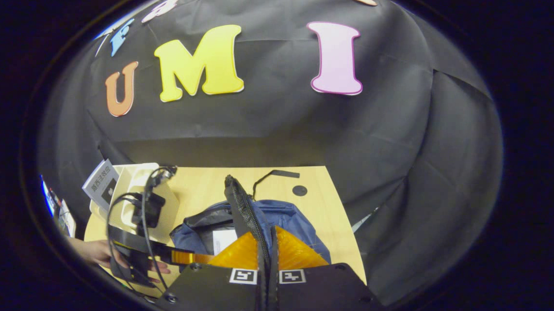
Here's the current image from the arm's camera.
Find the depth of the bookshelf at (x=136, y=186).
Approx. 34 cm.
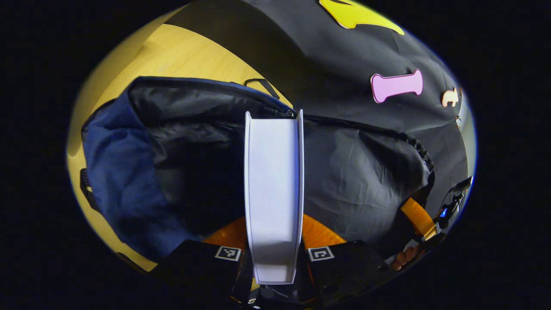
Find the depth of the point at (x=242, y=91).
Approx. 15 cm.
